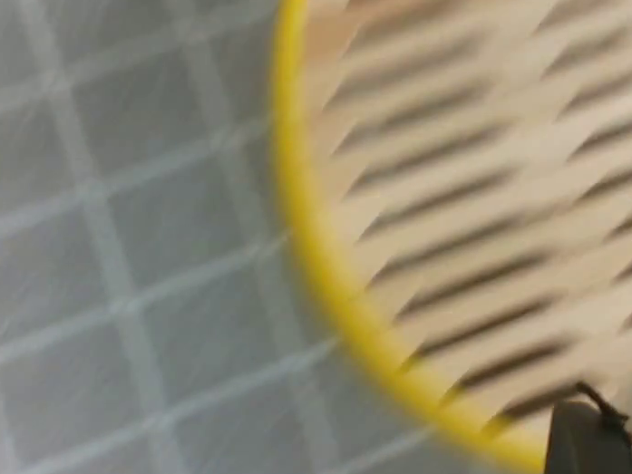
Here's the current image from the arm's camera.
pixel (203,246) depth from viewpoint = 280 mm
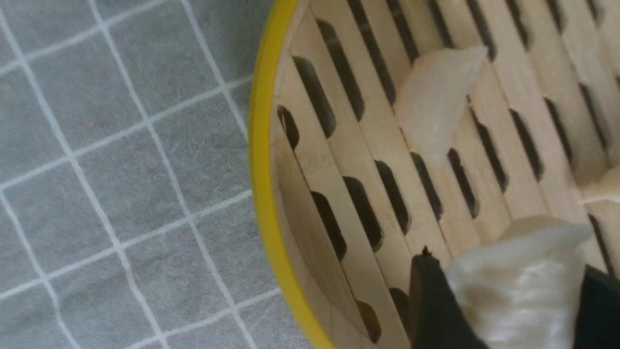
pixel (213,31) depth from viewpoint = 193 mm
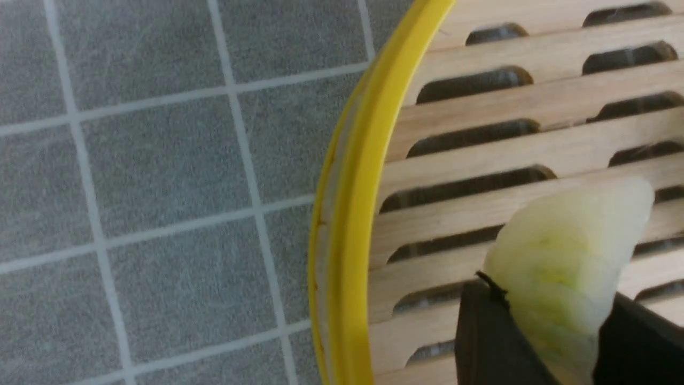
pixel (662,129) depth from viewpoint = 161 mm
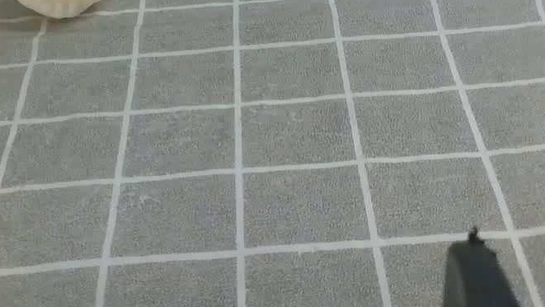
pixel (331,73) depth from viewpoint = 332 mm
